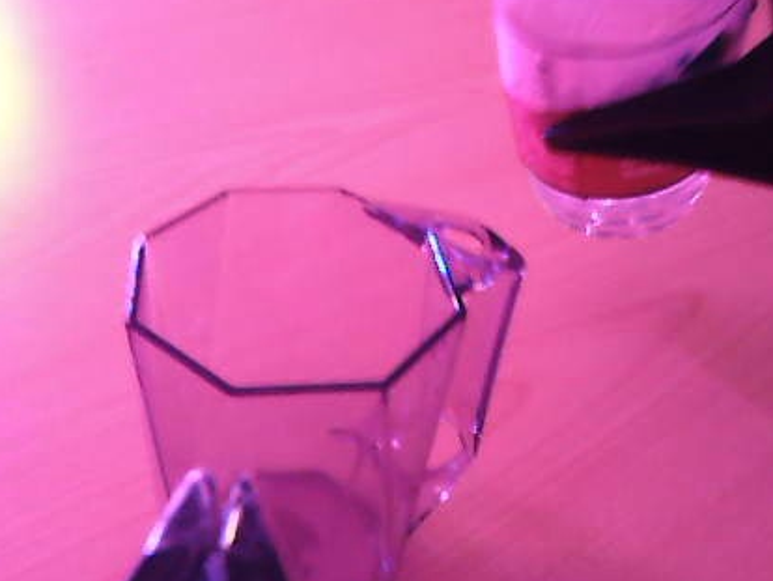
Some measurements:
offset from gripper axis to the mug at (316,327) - 1 cm right and 8 cm down
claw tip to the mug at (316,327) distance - 16 cm
